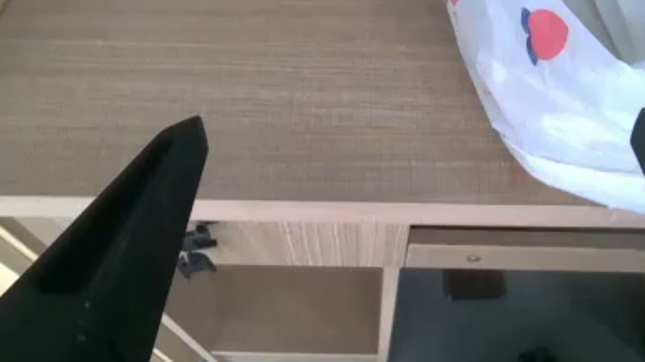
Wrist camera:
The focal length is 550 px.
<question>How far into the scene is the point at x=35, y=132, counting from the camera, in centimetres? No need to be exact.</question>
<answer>The camera is 35 centimetres from the point at x=35, y=132.</answer>
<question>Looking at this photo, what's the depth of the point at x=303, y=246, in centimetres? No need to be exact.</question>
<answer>Close to 41 centimetres.</answer>
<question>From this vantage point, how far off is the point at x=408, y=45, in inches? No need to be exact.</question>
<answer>Roughly 15 inches from the viewpoint.</answer>
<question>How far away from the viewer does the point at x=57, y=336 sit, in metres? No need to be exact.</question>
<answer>It's about 0.08 metres away.</answer>
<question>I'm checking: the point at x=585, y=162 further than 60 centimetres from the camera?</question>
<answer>no</answer>
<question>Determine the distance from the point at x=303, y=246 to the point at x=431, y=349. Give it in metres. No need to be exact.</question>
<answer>Roughly 0.59 metres in a straight line.</answer>
